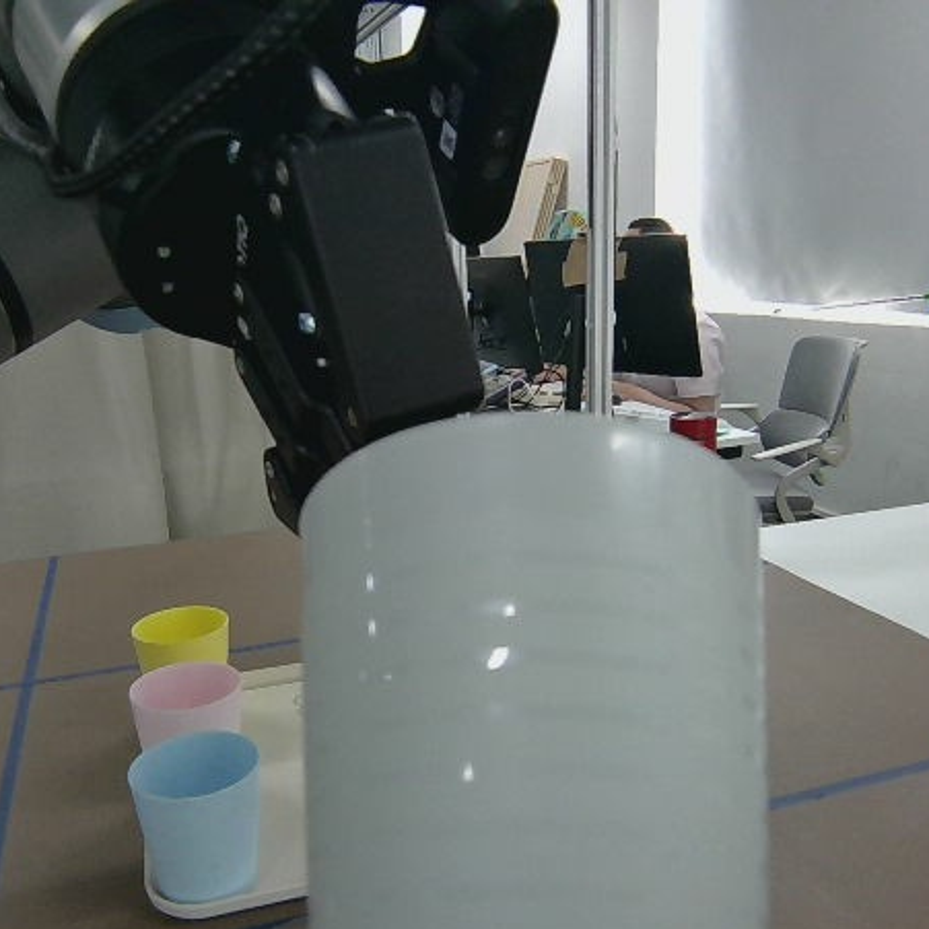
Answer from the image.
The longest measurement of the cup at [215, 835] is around 9.6 cm.
